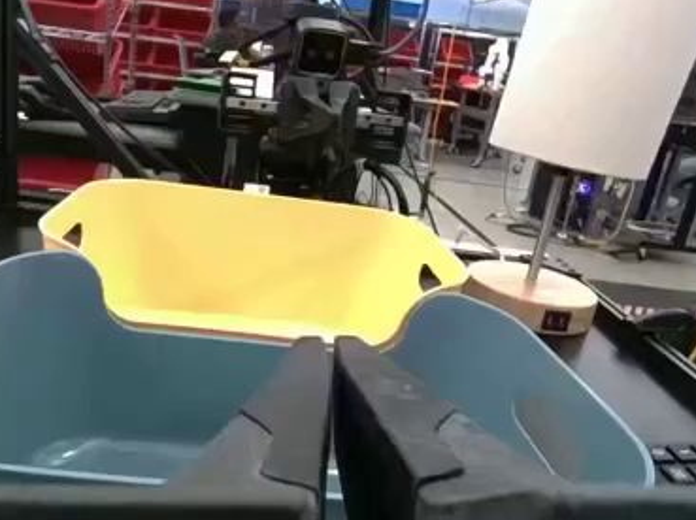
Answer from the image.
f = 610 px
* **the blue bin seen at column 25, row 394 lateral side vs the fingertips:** Left
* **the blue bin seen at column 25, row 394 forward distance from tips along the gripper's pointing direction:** 0.18 m
